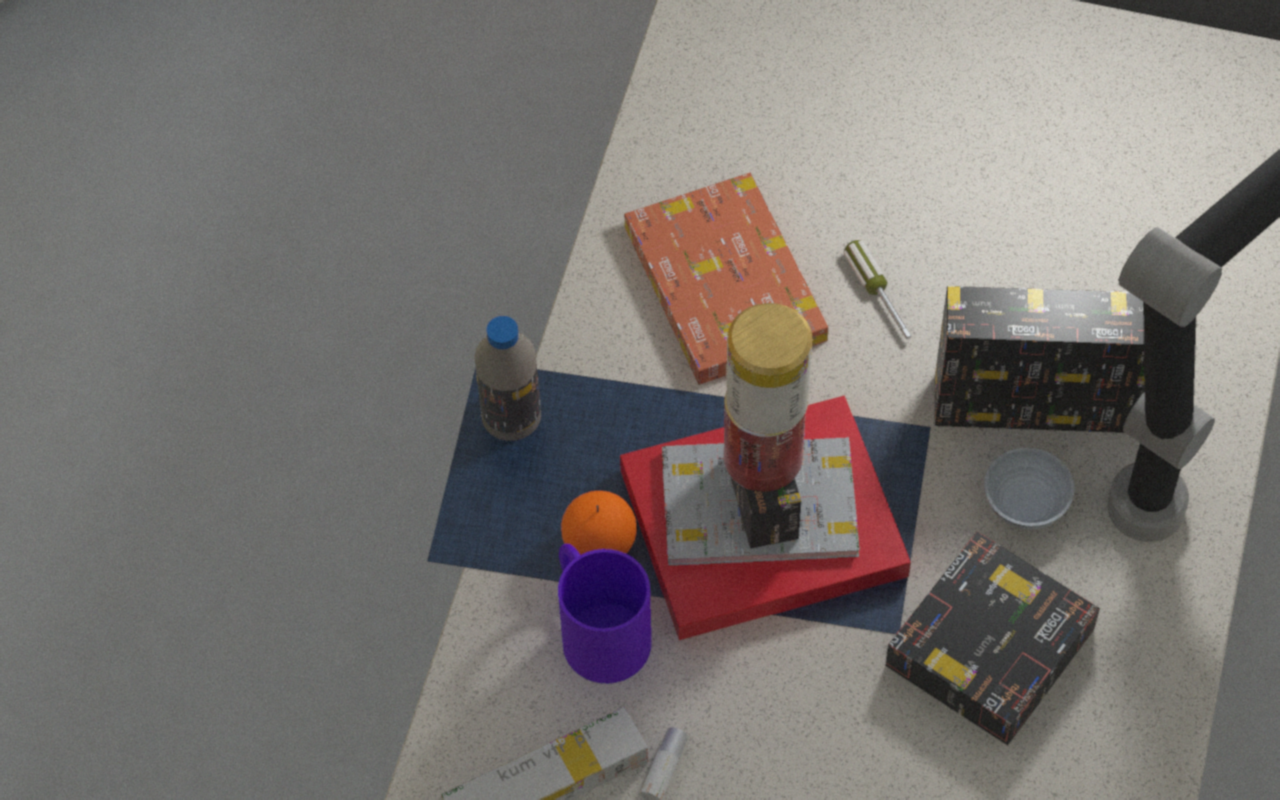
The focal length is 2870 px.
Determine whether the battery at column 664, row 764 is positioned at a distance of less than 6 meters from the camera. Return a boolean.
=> True
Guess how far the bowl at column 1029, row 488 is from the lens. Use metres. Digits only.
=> 2.80
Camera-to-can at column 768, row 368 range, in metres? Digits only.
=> 2.48
